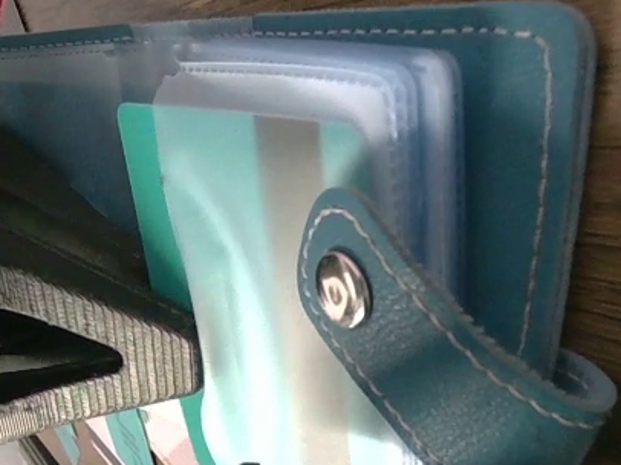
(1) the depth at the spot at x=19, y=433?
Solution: about 4.7 inches
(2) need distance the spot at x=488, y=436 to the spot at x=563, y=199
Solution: about 1.1 inches
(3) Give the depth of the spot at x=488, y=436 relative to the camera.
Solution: about 2.6 inches
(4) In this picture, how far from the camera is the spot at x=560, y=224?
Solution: about 2.5 inches
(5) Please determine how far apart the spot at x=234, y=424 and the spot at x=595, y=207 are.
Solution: about 3.2 inches
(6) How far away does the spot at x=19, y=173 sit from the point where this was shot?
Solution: about 5.2 inches
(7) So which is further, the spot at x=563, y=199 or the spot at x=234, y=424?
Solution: the spot at x=234, y=424
